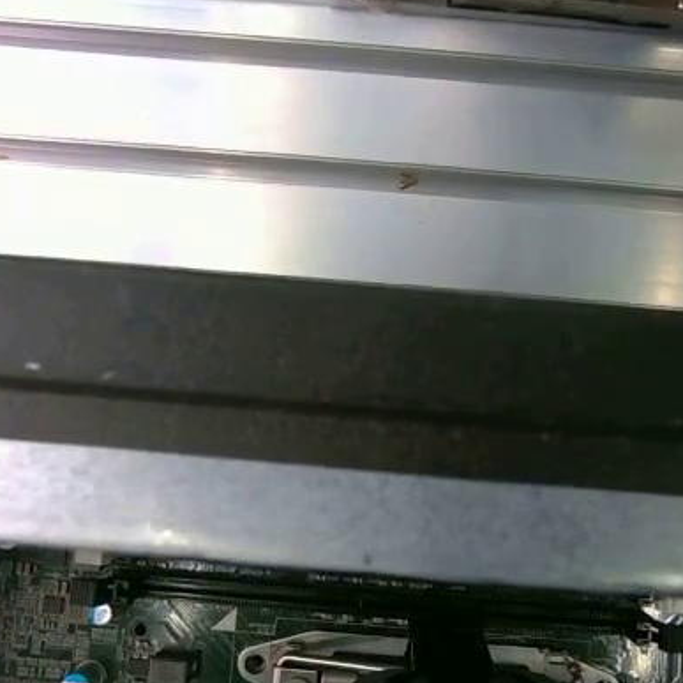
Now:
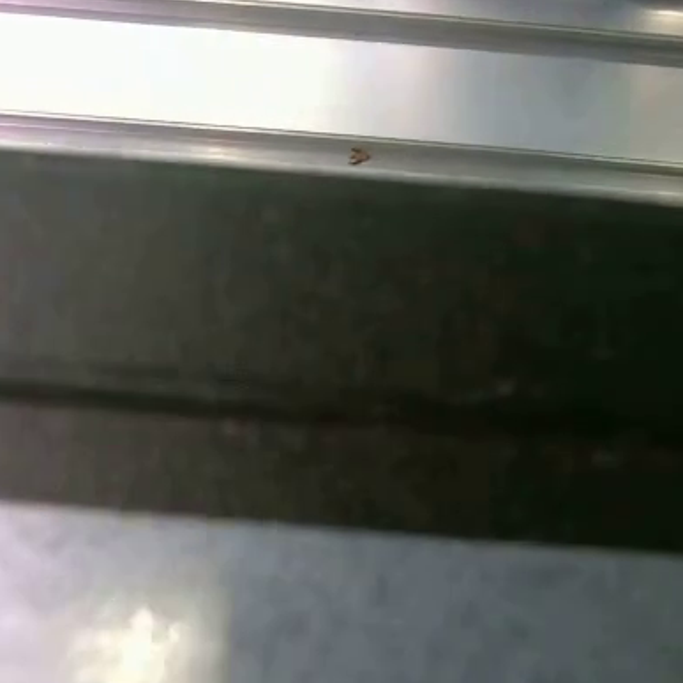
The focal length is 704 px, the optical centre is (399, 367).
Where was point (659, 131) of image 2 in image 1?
[679, 159]
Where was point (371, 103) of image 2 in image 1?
[418, 133]
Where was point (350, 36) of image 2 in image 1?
[399, 72]
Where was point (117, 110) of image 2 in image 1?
[187, 140]
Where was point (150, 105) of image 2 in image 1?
[218, 135]
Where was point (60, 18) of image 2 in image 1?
[135, 56]
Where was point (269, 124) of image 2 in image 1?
[325, 153]
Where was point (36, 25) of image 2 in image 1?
[113, 62]
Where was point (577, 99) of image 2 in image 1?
[606, 130]
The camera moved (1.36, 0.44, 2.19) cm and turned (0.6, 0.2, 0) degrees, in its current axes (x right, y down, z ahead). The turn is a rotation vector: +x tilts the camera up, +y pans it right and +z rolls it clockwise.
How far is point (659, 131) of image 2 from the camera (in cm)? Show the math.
Same point in image 1: (679, 159)
Lens distortion: small
With the camera's turn undone = (679, 159) rotated by (-0.6, -0.2, 0) degrees = (675, 167)
Shift in y = 167 - 131 = 36 px
Pixels from centre = 167 - 367 = -200 px
Depth = (focal length * move down - pixels from centre * move ahead) / shift = (704 * 0.44 - (-200) * 2.19) / 36 = (309.76 - (-438)) / 36 = 747.76 / 36 = 20.8 cm
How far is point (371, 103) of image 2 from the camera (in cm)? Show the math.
Same point in image 1: (418, 133)
Lens distortion: small
With the camera's turn undone = (418, 133) rotated by (-0.6, -0.2, 0) degrees = (415, 141)
Shift in x = 415 - 371 = 44 px
Pixels from centre = 415 - 399 = 16 px
Depth = (focal length * move right - pixels from centre * move ahead) / shift = (704 * 1.36 - 16 * 2.19) / 44 = (957.44 - 35.04) / 44 = 922.4 / 44 = 21.0 cm
